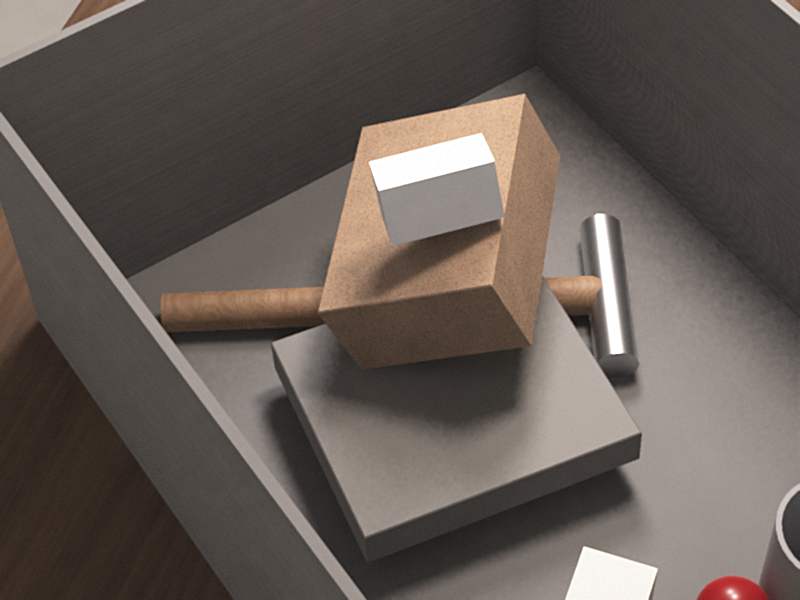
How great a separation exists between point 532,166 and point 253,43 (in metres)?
0.186

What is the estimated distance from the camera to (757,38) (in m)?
1.015

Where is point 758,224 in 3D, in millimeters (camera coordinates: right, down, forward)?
(223, -47, 1110)

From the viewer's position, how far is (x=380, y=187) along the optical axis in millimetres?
965

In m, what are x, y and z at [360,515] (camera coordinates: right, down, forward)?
(-0.022, 0.120, 0.989)

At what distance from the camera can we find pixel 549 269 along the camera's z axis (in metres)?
1.152

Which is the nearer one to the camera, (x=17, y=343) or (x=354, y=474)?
(x=354, y=474)

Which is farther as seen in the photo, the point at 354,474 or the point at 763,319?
the point at 763,319

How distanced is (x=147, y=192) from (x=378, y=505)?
26.2 centimetres

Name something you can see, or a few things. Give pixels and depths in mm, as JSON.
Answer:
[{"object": "box", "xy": [448, 270], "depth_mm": 989}]

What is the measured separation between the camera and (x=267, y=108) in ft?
3.695

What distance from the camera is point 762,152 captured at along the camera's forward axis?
3.501 feet

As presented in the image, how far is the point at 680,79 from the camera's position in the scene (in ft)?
3.634

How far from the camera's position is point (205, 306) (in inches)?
43.77

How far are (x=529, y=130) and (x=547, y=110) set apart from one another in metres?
0.192

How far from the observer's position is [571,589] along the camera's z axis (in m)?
0.964

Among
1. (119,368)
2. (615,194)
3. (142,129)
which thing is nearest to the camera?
(119,368)

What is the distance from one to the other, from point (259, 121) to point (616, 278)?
246 mm
